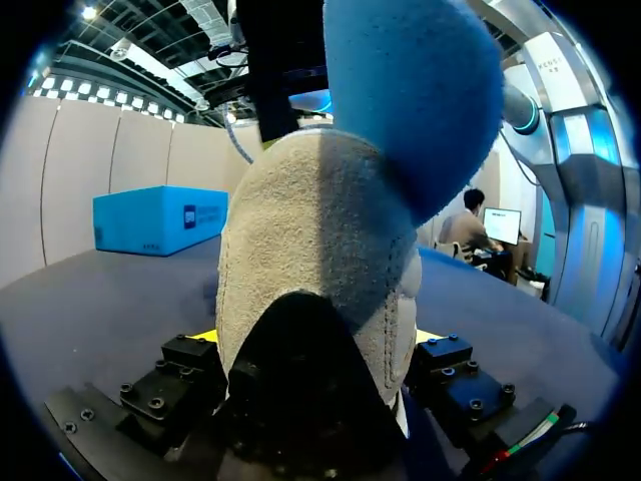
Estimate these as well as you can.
How much depth separates the surface at <475, 296> from the surface at <492, 201>?
5.9ft
Can you tell how far the surface at <215, 185> is from the camera?
8.1ft
Which one is deeper in the image, the surface at <446, 245> or the surface at <209, 224>?
The surface at <446, 245>
what depth is the surface at <188, 225> at
1.4ft
What distance separates the surface at <475, 296> from the surface at <215, 185>?
9.3ft
Please determine how far apart the surface at <170, 175> and the surface at <188, 225> are.
7.3ft
